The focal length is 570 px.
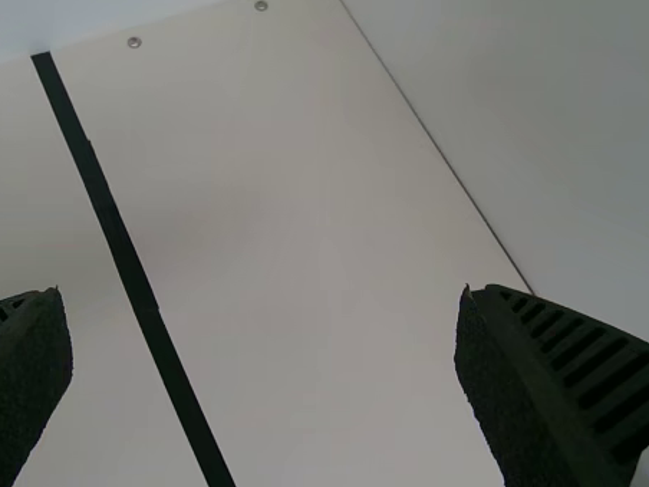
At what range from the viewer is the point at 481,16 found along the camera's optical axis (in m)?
0.448

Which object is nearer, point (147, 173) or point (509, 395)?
point (509, 395)

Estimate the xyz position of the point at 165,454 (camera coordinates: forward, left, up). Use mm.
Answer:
(412, 119, -158)

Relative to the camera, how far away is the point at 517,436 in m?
0.085

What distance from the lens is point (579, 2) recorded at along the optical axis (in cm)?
36.6

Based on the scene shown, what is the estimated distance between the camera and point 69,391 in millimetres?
421

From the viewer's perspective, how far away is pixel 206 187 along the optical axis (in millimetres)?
511

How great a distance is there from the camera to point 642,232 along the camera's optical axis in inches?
15.21

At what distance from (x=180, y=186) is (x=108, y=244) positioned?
0.082m

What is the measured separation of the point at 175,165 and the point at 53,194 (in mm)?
109

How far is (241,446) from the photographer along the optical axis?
42.2cm

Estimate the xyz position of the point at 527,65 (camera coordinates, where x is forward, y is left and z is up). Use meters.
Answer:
(0.424, -0.149, 0.131)

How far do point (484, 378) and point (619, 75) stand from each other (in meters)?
0.329

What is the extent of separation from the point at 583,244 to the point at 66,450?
41.9cm

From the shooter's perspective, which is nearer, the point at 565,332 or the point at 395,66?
the point at 565,332

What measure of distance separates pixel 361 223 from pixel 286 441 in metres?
0.202

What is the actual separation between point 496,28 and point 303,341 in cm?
28.6

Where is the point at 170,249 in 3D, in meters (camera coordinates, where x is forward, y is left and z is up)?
(0.481, 0.133, -0.005)

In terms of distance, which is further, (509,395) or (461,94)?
(461,94)

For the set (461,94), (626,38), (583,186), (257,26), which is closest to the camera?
(626,38)

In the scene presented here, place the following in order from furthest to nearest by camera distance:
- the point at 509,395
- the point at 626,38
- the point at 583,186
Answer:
1. the point at 583,186
2. the point at 626,38
3. the point at 509,395

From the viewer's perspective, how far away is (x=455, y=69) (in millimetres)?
500

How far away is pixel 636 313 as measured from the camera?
0.415m
